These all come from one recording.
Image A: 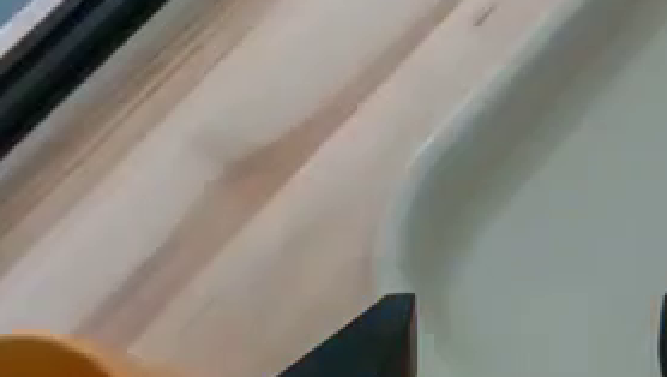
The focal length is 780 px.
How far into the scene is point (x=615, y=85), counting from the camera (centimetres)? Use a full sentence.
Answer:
As far as I can tell, point (x=615, y=85) is 31.0 centimetres from the camera.
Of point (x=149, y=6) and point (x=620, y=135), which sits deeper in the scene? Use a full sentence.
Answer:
Of point (x=149, y=6) and point (x=620, y=135), the camera is farther from point (x=149, y=6).
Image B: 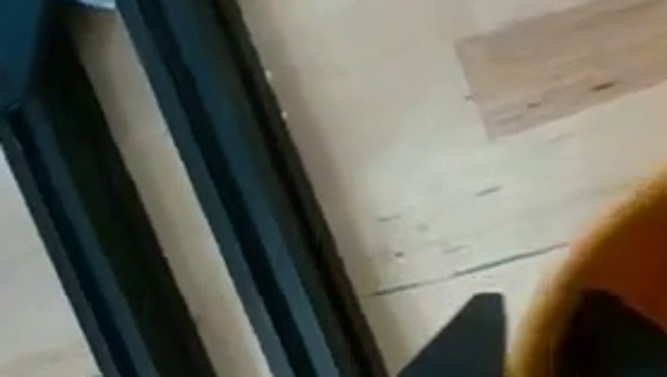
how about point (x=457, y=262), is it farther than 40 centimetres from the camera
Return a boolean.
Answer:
false
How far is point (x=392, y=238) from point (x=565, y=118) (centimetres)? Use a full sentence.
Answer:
The vector from point (x=392, y=238) to point (x=565, y=118) has a length of 5.6 centimetres.
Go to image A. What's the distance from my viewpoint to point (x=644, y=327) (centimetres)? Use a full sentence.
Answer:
The camera sees point (x=644, y=327) at a depth of 28.3 centimetres.
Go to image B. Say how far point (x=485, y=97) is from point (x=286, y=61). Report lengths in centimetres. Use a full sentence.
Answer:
The direct distance between point (x=485, y=97) and point (x=286, y=61) works out to 5.6 centimetres.
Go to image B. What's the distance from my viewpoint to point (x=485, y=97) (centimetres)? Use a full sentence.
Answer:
From the lens, point (x=485, y=97) is about 18.5 centimetres away.
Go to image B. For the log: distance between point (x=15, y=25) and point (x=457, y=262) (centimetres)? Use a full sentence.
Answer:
distance from point (x=15, y=25) to point (x=457, y=262) is roughly 13.3 centimetres
